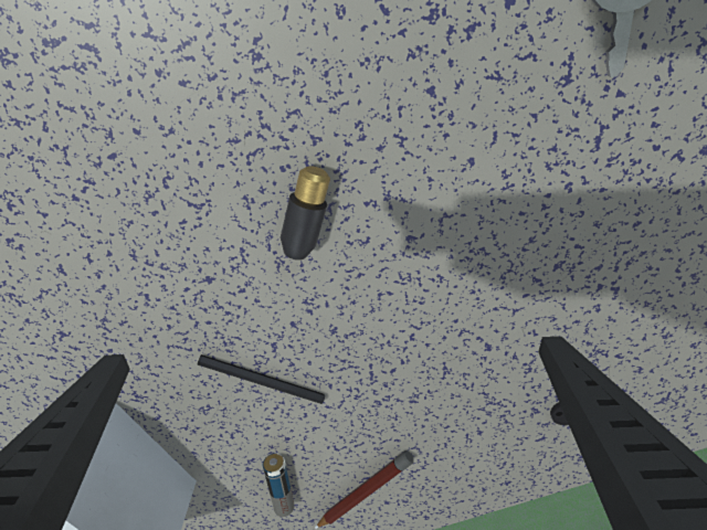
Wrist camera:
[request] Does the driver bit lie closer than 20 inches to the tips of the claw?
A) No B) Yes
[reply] B
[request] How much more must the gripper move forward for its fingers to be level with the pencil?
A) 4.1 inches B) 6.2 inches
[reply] A
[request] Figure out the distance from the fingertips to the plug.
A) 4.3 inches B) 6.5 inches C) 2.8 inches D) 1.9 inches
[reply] A
